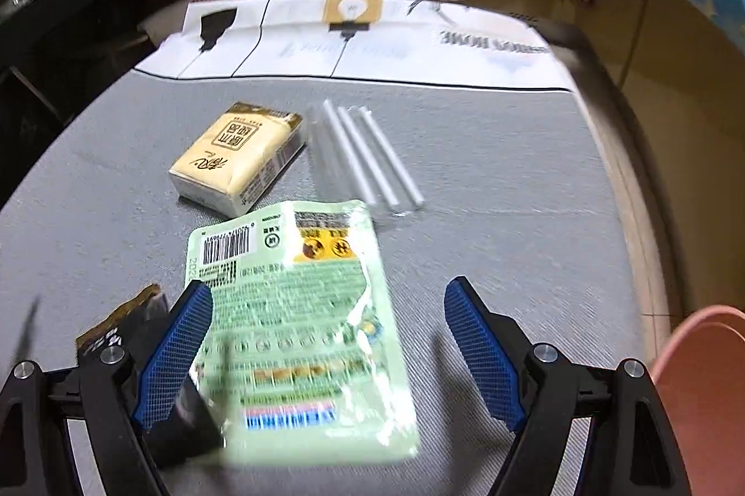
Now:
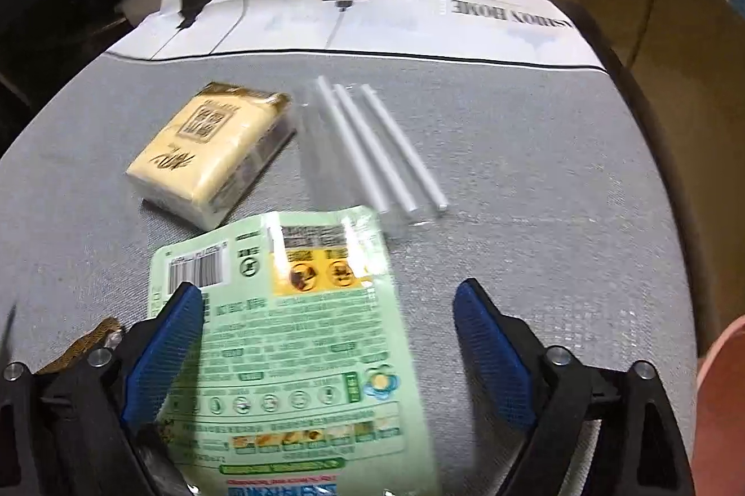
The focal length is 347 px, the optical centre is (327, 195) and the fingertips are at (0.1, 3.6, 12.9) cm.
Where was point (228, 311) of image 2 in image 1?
[253, 272]
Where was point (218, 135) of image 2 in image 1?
[246, 145]
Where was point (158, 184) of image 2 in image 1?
[198, 181]
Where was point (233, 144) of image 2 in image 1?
[258, 152]
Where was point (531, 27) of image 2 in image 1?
[509, 54]
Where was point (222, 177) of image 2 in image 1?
[250, 176]
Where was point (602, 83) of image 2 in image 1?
[567, 103]
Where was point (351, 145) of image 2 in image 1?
[350, 154]
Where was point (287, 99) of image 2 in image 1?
[299, 118]
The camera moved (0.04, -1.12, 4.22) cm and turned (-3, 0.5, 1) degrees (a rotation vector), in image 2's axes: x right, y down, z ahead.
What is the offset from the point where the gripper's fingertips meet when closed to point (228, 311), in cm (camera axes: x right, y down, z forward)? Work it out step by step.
Same point in image 1: (253, 272)
Lens distortion: small
Without the rotation = (253, 272) rotated by (3, -0.5, -1) degrees = (252, 255)
Parallax in y = 255 - 311 = -56 px
Pixels from centre = 255 - 195 = 60 px
Depth = (focal length × move down - pixels from centre × move ahead) / parallax = (347 × (-1.12) - 60 × 4.22) / (-56) = (-388.64 - 253.2) / (-56) = -641.84 / (-56) = 11.5 cm
Right of the camera ≈ -3.5 cm
Down from the camera ≈ 4.1 cm
Offset = (right, down, depth) - fingertips = (-3.5, 4.1, 11.5) - (0.1, 3.6, 12.9) = (-3.6, 0.5, -1.4) cm
Is that point where the fingertips would close? maybe
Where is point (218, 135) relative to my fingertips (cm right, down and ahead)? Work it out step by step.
Same point in image 1: (246, 145)
Lens distortion: too large to triangulate
Depth ≈ 14.6 cm
Right of the camera ≈ -4.8 cm
Down from the camera ≈ -2.6 cm
Offset = (right, down, depth) - fingertips = (-4.8, -2.6, 14.6) - (0.1, 3.6, 12.9) = (-4.9, -6.2, 1.7) cm
Is that point where the fingertips would close? no
